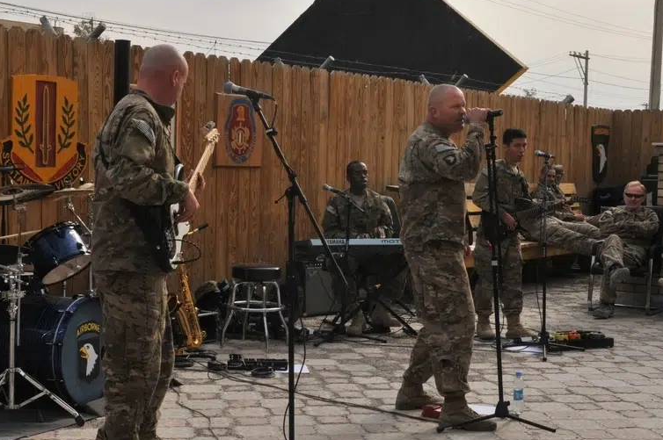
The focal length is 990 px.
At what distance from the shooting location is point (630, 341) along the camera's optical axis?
9966 mm

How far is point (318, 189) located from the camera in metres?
11.3

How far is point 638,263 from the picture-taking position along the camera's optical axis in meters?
11.9

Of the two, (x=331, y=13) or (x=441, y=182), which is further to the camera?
(x=331, y=13)

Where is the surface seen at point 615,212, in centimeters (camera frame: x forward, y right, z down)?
(1226, 350, -9)

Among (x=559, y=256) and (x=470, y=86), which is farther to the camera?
(x=470, y=86)

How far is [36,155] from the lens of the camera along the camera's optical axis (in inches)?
318

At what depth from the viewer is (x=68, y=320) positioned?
6251 mm

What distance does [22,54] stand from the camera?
26.3 ft

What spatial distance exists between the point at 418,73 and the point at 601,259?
988 cm

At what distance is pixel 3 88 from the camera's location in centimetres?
790

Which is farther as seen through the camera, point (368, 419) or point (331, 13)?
point (331, 13)

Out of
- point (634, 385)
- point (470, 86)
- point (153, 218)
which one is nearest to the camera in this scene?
point (153, 218)

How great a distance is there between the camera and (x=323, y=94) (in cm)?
1137

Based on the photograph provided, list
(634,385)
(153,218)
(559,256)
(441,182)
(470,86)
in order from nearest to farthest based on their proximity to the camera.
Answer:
(153,218) < (441,182) < (634,385) < (559,256) < (470,86)

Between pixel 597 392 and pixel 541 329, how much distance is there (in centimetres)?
223

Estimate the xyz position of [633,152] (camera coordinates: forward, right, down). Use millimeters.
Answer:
(17891, 5421, -1215)

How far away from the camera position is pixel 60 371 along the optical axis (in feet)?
20.3

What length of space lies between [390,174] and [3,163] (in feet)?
18.4

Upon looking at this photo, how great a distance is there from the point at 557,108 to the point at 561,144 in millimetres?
608

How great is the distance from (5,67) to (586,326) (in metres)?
6.62

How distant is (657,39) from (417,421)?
20095 mm

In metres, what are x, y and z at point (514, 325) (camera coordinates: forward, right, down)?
(9.72, 1.79, 1.03)
